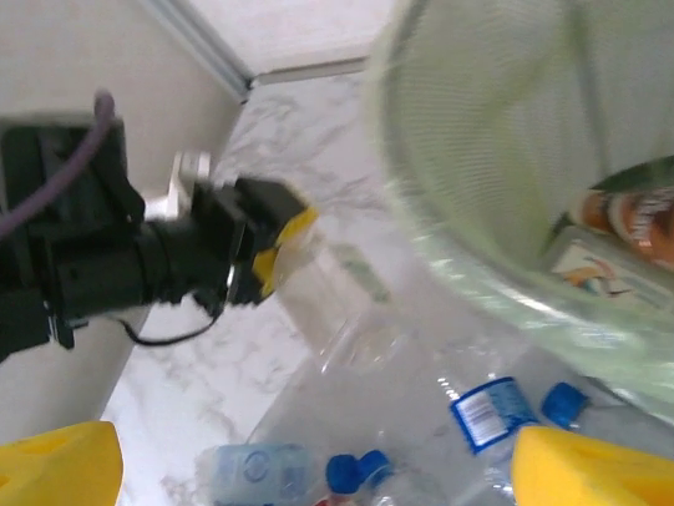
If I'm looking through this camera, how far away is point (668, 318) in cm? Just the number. 13.6
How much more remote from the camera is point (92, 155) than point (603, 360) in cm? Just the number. 11.3
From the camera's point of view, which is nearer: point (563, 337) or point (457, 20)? point (563, 337)
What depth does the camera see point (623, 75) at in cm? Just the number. 34.7
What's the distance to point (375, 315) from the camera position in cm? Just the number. 32.3
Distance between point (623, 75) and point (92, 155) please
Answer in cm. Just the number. 34.9
